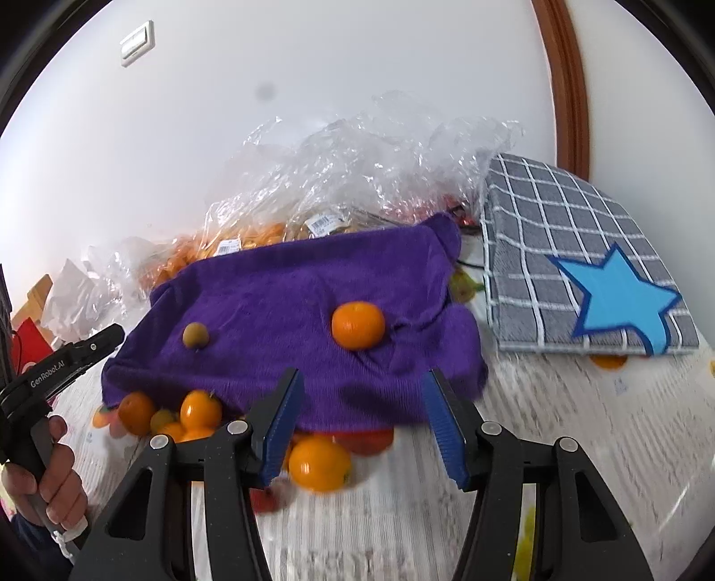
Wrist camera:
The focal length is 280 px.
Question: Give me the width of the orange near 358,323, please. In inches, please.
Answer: 1.6

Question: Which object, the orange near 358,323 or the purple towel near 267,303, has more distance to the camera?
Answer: purple towel

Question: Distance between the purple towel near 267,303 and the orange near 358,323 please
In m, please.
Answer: 0.133

